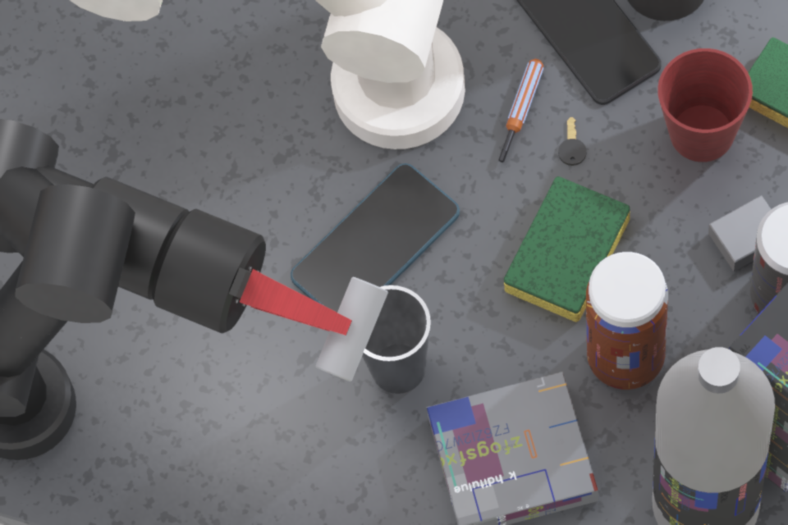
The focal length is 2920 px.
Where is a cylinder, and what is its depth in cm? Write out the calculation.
Pixel: (353, 344)
Opposite edges: (333, 374), (370, 284)
Apparent size = sqrt((370 - 333)^2 + (374 - 284)^2) = 97 px
Real size: about 7.1 cm
Depth = focal length * real size / apparent size = 2920 * 7.1 / 97 = 213.7 cm
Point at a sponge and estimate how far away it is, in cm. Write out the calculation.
Pixel: (565, 248)
Opposite edges: (538, 305), (595, 191)
Apparent size = sqrt((595 - 538)^2 + (305 - 191)^2) = 127 px
Real size: about 11.1 cm
Depth = focal length * real size / apparent size = 2920 * 11.1 / 127 = 255.2 cm
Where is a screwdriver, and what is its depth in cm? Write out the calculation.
Pixel: (522, 102)
Opposite edges: (500, 162), (537, 59)
Apparent size = sqrt((537 - 500)^2 + (162 - 59)^2) = 109 px
Real size: about 10.1 cm
Depth = focal length * real size / apparent size = 2920 * 10.1 / 109 = 270.6 cm
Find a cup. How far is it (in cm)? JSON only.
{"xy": [399, 341], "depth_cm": 245.9}
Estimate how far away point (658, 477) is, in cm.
229.0
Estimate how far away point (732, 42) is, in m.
2.56
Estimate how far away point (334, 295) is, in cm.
248.0
